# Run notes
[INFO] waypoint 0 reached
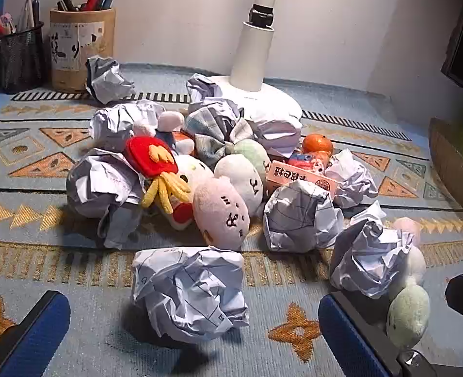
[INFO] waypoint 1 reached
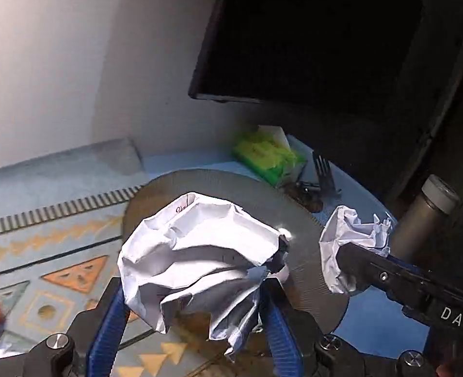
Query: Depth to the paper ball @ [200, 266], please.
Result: 100 mm
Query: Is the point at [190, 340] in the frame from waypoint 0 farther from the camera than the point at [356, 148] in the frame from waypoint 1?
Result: no
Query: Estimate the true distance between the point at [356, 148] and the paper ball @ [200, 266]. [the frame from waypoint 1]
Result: 1280 mm
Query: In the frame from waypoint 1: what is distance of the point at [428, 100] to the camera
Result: 1480 mm
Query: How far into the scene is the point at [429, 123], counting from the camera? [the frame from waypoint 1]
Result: 1587 mm
